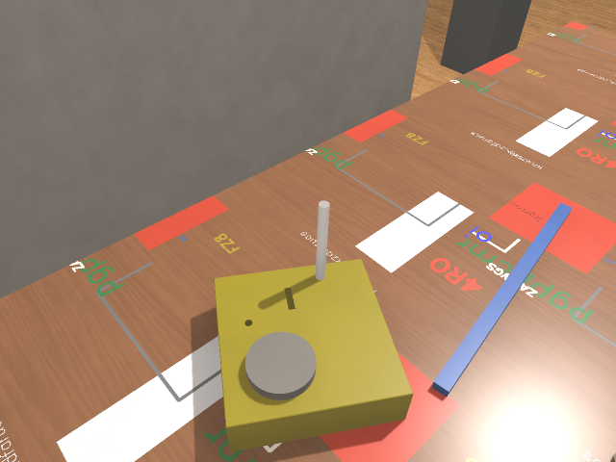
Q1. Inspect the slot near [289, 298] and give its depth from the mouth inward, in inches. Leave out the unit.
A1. 0.3

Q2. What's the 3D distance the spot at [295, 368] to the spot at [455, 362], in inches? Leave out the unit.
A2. 4.7

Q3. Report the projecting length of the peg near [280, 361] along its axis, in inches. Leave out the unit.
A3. 0.3

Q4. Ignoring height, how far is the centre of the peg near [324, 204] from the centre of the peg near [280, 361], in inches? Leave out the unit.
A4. 3.2

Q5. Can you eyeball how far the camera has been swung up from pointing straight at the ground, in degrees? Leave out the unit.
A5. 47

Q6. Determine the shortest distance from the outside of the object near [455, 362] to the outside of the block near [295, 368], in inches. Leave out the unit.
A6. 1.0

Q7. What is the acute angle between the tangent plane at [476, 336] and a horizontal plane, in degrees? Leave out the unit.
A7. 1

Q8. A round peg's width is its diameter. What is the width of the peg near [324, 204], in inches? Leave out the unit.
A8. 0.3

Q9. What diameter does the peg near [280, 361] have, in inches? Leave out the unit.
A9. 1.7

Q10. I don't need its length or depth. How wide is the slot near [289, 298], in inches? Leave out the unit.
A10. 0.2

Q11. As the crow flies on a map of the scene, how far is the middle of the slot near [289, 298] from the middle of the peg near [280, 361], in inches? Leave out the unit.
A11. 2.2

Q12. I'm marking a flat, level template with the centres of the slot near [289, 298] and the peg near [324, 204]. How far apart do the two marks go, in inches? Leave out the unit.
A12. 1.2

